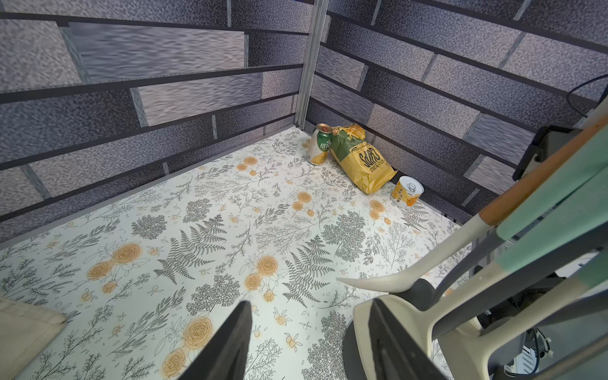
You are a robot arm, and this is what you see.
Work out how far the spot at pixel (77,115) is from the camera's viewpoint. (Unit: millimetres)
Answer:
374 mm.
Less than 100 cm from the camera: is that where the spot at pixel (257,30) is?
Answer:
Yes.
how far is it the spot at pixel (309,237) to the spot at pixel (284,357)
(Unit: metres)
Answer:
0.223 m.
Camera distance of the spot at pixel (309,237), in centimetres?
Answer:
49.9 cm.
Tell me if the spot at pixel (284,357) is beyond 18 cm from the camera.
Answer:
Yes.
